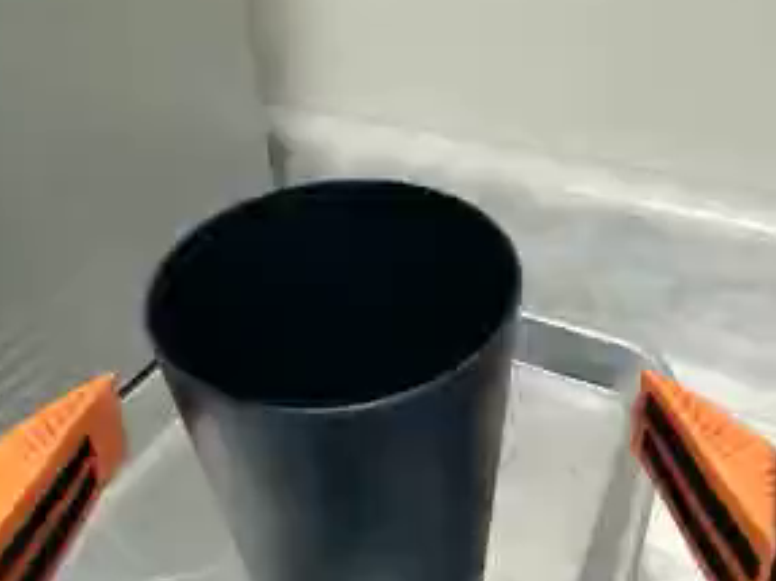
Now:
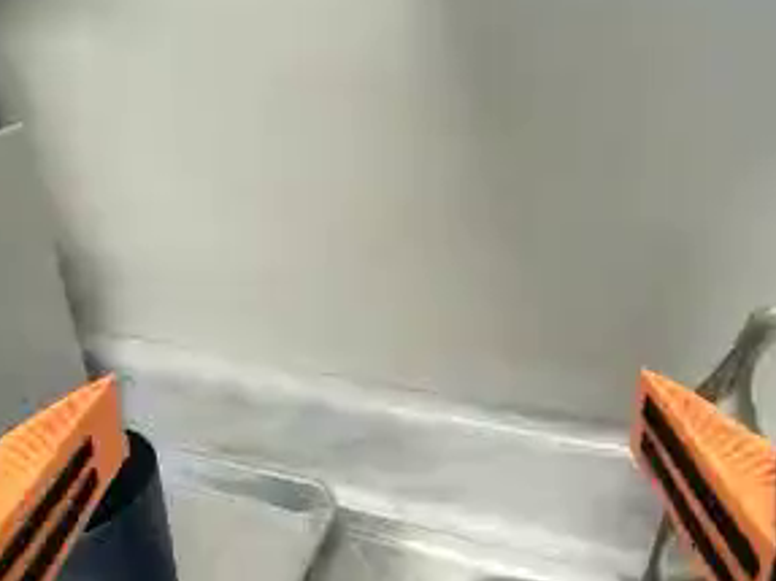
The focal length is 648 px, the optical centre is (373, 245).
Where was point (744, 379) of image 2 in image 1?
out of view
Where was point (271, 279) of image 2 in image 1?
out of view
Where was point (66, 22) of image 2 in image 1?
out of view
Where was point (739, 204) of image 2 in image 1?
out of view
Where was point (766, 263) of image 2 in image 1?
out of view
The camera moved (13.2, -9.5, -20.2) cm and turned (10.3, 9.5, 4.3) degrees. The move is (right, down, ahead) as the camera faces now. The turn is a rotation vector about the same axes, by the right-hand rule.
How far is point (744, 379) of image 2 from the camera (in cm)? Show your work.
Match in image 1: out of view, so can't triangulate
Depth by eye ≈ 33.6 cm
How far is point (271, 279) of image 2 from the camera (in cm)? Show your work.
Match in image 1: out of view, so can't triangulate
Depth by eye ≈ 54.5 cm
